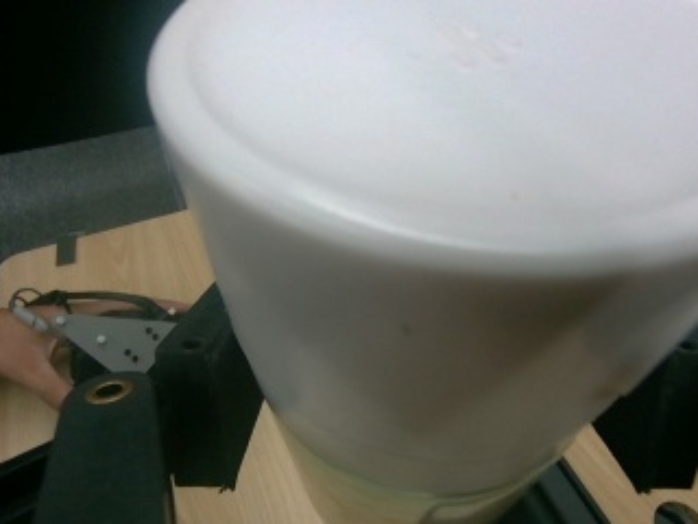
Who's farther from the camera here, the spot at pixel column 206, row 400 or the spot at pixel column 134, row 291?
The spot at pixel column 134, row 291
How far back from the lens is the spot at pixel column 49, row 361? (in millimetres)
About 376 millimeters
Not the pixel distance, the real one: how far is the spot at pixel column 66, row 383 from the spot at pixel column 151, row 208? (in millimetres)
About 1182 millimeters
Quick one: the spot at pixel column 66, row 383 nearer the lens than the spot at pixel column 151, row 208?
Yes
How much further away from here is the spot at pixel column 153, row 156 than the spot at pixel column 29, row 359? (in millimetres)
About 1245 millimeters
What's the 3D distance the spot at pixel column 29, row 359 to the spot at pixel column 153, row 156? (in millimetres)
About 1378 millimeters
